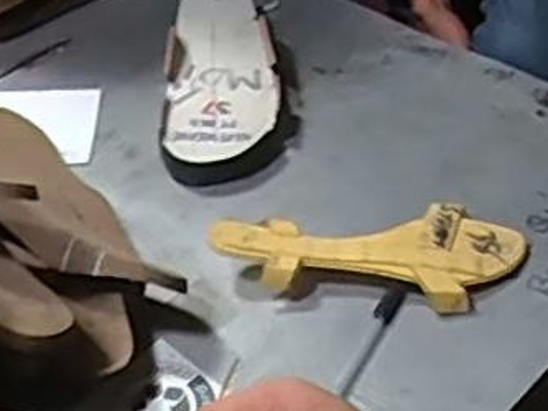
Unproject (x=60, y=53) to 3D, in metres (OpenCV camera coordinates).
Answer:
(-0.207, -0.147, 0.900)

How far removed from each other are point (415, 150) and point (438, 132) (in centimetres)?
2.8

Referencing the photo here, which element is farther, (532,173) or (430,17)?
(430,17)

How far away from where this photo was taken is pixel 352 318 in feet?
2.123

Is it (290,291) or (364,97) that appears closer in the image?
(290,291)

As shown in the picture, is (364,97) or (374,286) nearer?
(374,286)

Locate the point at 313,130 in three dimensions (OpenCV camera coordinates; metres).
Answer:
(0.033, -0.063, 0.795)

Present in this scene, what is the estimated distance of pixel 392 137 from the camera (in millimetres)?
794

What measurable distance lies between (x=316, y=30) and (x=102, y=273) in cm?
39.8

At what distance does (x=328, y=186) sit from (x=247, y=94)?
10.9cm

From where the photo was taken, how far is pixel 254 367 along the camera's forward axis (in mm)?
627

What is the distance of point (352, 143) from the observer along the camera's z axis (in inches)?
30.96

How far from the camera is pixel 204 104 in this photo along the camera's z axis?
0.785 m

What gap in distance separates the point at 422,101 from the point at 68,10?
0.373 metres

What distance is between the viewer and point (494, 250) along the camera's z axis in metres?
0.673

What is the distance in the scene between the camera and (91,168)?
77.4 centimetres

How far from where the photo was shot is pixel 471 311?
2.116ft

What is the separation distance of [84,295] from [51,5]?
415 mm

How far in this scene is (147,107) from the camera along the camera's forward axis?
2.675ft

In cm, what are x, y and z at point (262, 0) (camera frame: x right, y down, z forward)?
(-1.2, -20.8, 95.4)

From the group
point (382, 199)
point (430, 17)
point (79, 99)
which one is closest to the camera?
point (382, 199)

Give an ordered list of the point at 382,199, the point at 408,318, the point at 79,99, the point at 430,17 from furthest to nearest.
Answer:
the point at 430,17 > the point at 79,99 > the point at 382,199 > the point at 408,318

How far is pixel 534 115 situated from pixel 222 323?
33.5 centimetres
